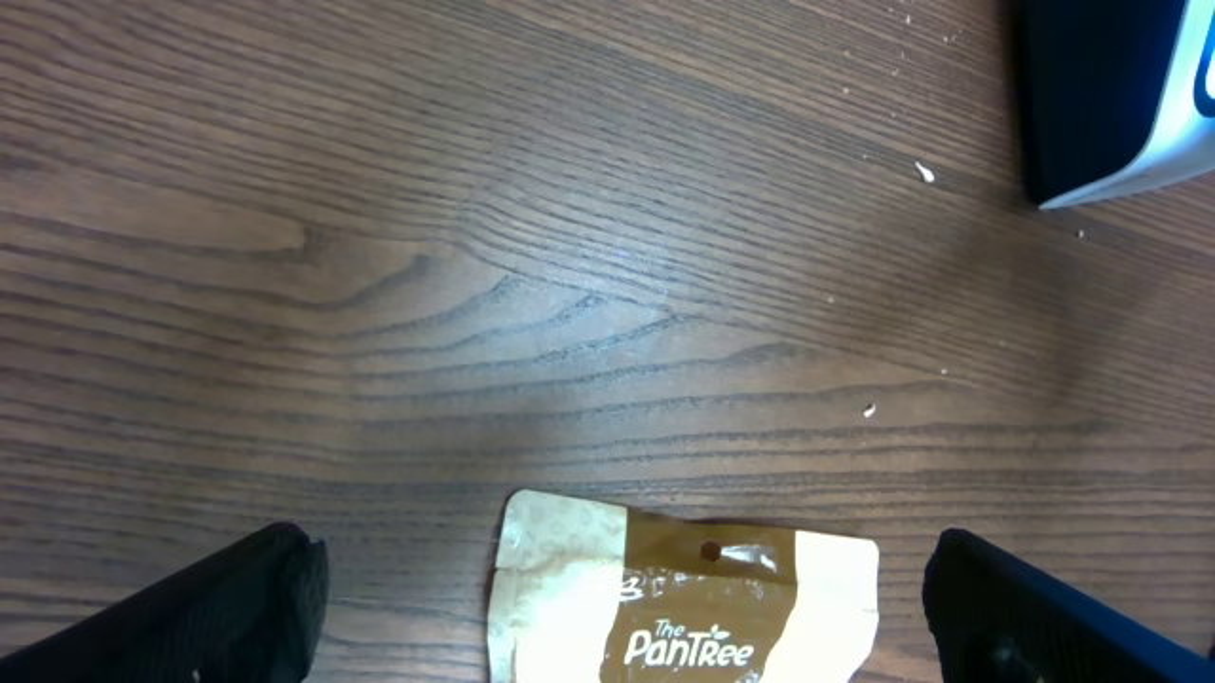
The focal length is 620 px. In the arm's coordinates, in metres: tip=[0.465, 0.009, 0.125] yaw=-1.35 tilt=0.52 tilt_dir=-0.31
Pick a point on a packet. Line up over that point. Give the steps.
Packet: pixel (642, 598)
Spot straight below the gripper: (504, 433)
Error right in the image ≈ 0.047 m
Error up in the image ≈ -0.058 m
Image right, in the arm's axes = (cos(yaw), sin(yaw)) = (cos(-1.35), sin(-1.35)) = (0.219, -0.976)
Image up, in the arm's axes = (-sin(yaw), cos(yaw)) = (0.976, 0.219)
Move = error right * image right + error up * image up = 0.047 * (0.219, -0.976) + (-0.058) * (0.976, 0.219) = (-0.046, -0.059) m
New position = tip + move = (0.465, 0.009) + (-0.046, -0.059) = (0.419, -0.050) m
Length of the move = sqrt((-0.046)^2 + (-0.059)^2) = 0.075 m
Lined up before moving (within 0.02 m)? 0.075 >= 0.02, so no
